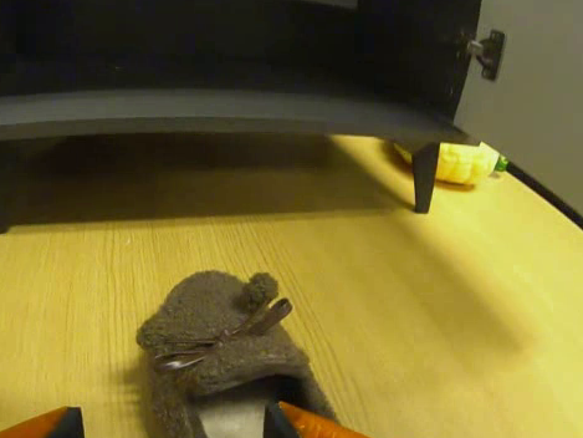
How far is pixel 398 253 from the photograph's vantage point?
0.40m

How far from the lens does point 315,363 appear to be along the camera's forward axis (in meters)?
0.26

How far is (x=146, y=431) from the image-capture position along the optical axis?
189 mm

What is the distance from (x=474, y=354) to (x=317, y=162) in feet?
1.14

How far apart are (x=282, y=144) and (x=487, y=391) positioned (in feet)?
1.46

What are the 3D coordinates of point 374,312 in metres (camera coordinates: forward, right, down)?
(0.319, 0.073, 0.086)

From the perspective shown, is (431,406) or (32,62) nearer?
(431,406)

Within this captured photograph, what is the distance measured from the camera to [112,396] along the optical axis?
0.20 meters

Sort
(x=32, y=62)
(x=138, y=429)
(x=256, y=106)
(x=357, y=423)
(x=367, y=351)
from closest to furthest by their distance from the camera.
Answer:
(x=138, y=429)
(x=357, y=423)
(x=367, y=351)
(x=256, y=106)
(x=32, y=62)

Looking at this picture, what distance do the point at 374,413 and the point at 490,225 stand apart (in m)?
0.36

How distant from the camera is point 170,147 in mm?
503

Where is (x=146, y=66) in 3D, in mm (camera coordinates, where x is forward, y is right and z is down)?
(405, -156, -203)

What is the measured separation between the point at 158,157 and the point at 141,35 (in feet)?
0.66

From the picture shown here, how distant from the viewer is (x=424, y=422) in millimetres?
234

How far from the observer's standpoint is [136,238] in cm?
33.7

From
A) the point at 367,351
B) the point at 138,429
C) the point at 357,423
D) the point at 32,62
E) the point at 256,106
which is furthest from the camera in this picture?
the point at 32,62

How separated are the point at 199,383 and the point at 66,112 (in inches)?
9.45

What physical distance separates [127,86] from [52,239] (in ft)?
0.58

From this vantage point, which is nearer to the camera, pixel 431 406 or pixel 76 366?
pixel 76 366

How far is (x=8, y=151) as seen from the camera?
27.1 cm

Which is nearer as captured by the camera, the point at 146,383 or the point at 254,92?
the point at 146,383

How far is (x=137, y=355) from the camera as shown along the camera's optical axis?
23.4 cm

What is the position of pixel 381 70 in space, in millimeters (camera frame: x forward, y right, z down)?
(523, 140, -234)
